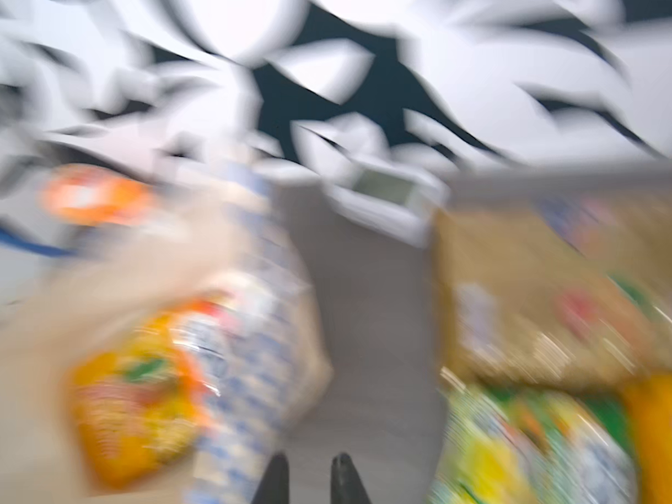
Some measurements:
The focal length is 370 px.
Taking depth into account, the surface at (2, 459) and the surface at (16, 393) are 5.5 cm apart.
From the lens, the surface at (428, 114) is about 52.0 cm away.
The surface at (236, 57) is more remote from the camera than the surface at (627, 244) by 14.6 cm.
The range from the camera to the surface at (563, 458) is 29.9 cm.
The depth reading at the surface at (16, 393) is 32.2 cm.
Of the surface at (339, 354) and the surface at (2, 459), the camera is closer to the surface at (2, 459).
